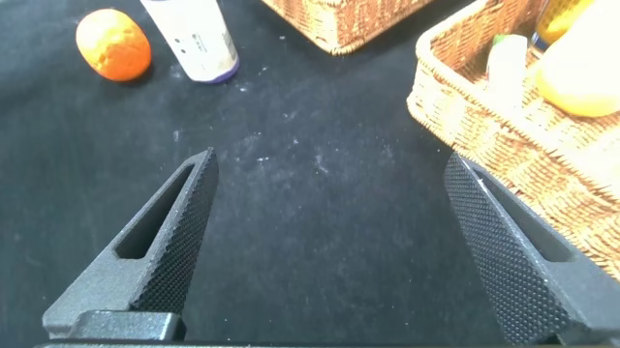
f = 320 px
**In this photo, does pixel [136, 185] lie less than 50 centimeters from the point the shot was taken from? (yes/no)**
Yes

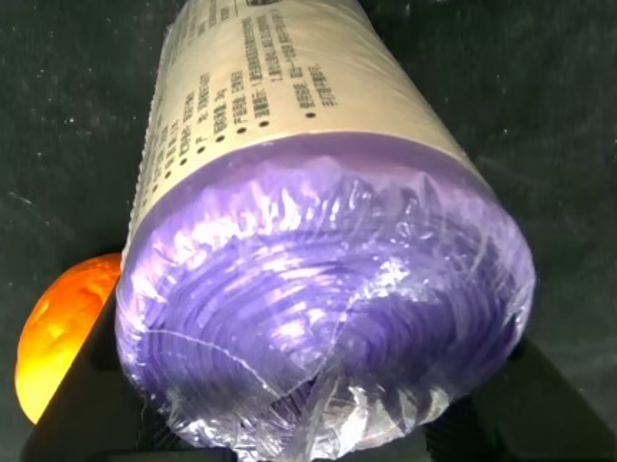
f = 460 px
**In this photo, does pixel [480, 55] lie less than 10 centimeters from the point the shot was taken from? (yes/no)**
No

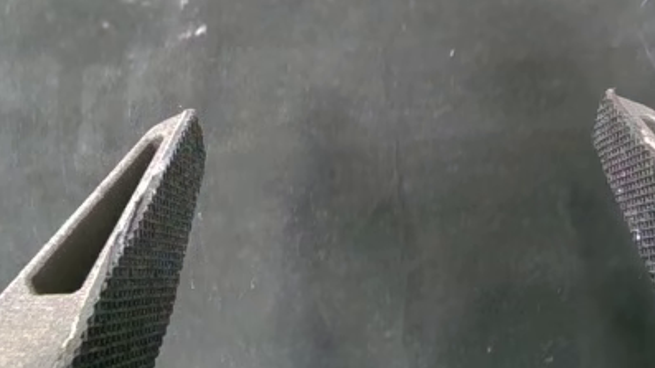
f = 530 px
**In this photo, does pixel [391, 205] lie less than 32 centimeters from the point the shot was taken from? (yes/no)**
Yes

